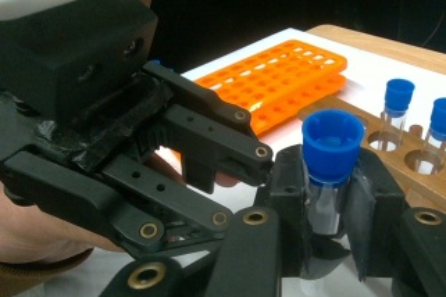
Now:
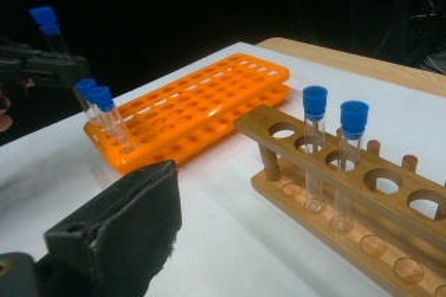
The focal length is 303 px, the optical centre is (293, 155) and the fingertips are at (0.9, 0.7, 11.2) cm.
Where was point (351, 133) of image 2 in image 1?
[443, 133]
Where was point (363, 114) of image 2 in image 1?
out of view
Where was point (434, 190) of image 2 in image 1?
out of view
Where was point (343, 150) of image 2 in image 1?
[427, 151]
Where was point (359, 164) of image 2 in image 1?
[443, 167]
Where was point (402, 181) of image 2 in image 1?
out of view
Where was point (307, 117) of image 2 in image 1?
[387, 112]
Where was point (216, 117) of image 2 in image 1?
[270, 105]
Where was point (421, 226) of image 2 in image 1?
out of view
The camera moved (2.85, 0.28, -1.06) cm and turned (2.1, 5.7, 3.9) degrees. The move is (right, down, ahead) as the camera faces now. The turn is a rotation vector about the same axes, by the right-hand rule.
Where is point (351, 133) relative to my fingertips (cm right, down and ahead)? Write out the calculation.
Match in image 1: (443, 133)
Lens distortion: small
Without the rotation = (443, 133) rotated by (-2.1, -5.7, -3.9) degrees = (405, 136)
Disparity in x = 405 - 351 = 54 px
Pixels from centre = 405 - 293 = 112 px
Depth = (focal length × move right - pixels from centre × move ahead) / disparity = (303 × 2.85 - 112 × (-1.06)) / 54 = (863.55 - (-118.72)) / 54 = 982.27 / 54 = 18.2 cm
Right of the camera = (x - centre x) × depth / focal length = (351 - 293) × 18.2 / 303 = 3.5 cm
Down from the camera = (y - centre y) × depth / focal length = (133 - 155) × 18.2 / 303 = -1.3 cm
From the fingertips = (right, down, depth) - fingertips = (3.5, -1.3, 18.2) - (0.9, 0.7, 11.2) = (2.6, -2.0, 7.0) cm
Would the fingertips close on that exact spot? no
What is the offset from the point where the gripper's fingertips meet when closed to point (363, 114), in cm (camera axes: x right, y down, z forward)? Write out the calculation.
Match in image 1: out of view, so can't triangulate
Depth by eye ≈ 17.0 cm
Right of the camera = (x - centre x) × depth / focal length = (363 - 293) × 17.0 / 303 = 3.9 cm
Down from the camera = (y - centre y) × depth / focal length = (114 - 155) × 17.0 / 303 = -2.3 cm
From the fingertips = (right, down, depth) - fingertips = (3.9, -2.3, 17.0) - (0.9, 0.7, 11.2) = (3.0, -3.0, 5.8) cm
Would the fingertips close on that exact spot? no
